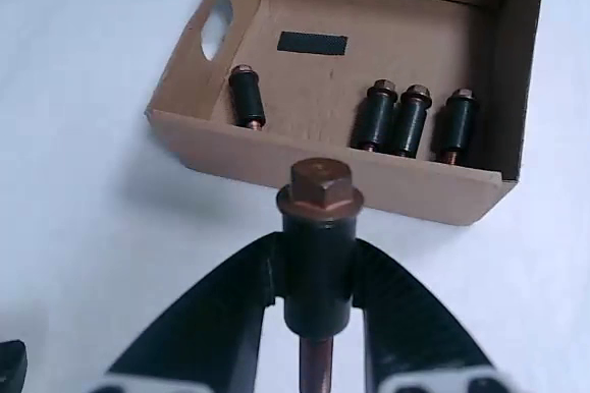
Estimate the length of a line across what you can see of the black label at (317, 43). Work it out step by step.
Actual size ≈ 4.9 cm
Endpoints: (279, 40), (346, 46)
Size in the image = sqrt((346 - 279)^2 + (46 - 40)^2) = 67 px
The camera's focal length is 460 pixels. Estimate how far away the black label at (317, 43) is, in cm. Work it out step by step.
Distance = focal length * actual size / size in the image = 460 * 4.9 / 67 = 33.6 cm
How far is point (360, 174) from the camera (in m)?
0.23
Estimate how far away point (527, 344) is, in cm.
24.2
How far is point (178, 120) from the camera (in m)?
0.23
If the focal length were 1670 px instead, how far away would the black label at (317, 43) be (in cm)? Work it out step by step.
Distance = focal length * actual size / size in the image = 1670 * 4.9 / 67 = 122.1 cm
